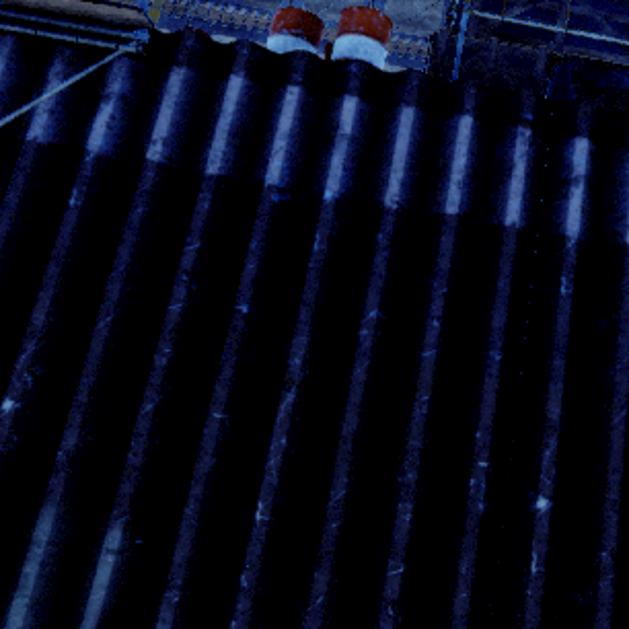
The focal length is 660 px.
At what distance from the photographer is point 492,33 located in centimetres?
623

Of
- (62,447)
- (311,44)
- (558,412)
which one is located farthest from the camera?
(311,44)

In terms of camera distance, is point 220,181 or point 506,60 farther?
point 506,60

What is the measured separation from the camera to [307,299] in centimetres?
528

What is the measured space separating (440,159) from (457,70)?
948 mm

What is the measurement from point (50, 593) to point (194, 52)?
4.23 meters

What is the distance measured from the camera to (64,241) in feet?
18.0

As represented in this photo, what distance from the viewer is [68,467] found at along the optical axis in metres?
5.35

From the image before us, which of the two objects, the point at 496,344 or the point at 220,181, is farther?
the point at 220,181

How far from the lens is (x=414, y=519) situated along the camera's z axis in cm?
510

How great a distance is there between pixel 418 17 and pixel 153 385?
3280 cm

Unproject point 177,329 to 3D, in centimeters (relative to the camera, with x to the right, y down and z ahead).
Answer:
(-102, 7, 536)

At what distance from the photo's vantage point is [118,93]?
18.3 feet

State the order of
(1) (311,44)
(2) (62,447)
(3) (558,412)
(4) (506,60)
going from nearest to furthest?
(3) (558,412)
(2) (62,447)
(4) (506,60)
(1) (311,44)

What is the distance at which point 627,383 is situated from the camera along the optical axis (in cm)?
499

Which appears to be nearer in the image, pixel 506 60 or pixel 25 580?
pixel 25 580

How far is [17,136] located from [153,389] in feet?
8.14

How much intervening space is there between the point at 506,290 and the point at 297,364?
68.1 inches

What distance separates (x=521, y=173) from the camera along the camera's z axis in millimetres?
5192

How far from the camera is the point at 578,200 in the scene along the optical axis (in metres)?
5.13

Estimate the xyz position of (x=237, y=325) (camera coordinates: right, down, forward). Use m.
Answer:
(-0.57, 0.04, 5.31)

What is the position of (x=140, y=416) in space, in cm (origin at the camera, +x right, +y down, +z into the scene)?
(-125, 69, 532)

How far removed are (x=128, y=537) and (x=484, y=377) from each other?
2805 millimetres
